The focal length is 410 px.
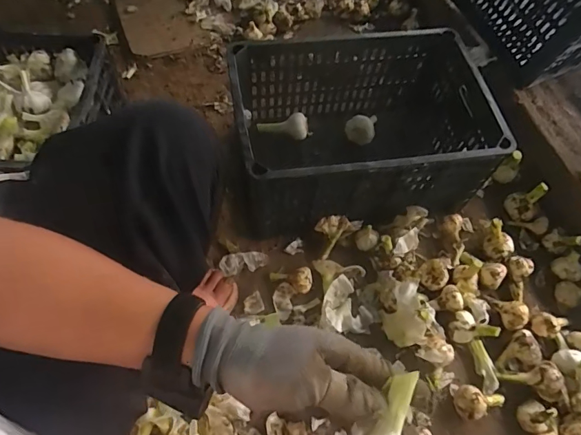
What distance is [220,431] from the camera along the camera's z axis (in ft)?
2.012

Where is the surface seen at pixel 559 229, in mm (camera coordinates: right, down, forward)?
(564, 25, 860)

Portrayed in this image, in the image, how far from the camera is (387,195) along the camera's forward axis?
0.769 meters

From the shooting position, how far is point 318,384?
0.265 metres

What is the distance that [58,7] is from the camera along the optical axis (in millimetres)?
1169

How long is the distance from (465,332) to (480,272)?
0.130 meters

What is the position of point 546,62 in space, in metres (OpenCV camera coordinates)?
(0.548, -0.330, 0.878)

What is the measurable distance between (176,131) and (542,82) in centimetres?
94.7

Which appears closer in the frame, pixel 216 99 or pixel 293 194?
pixel 293 194

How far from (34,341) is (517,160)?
0.920 metres

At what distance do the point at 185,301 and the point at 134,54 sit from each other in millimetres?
955

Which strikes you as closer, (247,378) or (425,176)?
(247,378)

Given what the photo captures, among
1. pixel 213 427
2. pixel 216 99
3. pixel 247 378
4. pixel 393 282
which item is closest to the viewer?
pixel 247 378

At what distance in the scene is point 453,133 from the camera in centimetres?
86.4

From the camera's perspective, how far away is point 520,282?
79.7 cm

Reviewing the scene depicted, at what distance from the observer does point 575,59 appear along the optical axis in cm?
97.7

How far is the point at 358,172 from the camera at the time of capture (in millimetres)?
655

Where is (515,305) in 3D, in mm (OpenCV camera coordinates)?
(416, 162, 758)

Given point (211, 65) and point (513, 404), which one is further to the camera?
point (211, 65)

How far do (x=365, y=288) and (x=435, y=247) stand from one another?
0.616 ft

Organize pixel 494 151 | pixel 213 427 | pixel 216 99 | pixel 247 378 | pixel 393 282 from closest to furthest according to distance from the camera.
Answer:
1. pixel 247 378
2. pixel 213 427
3. pixel 494 151
4. pixel 393 282
5. pixel 216 99

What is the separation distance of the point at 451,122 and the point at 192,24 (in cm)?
75.2

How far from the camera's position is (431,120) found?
0.905m
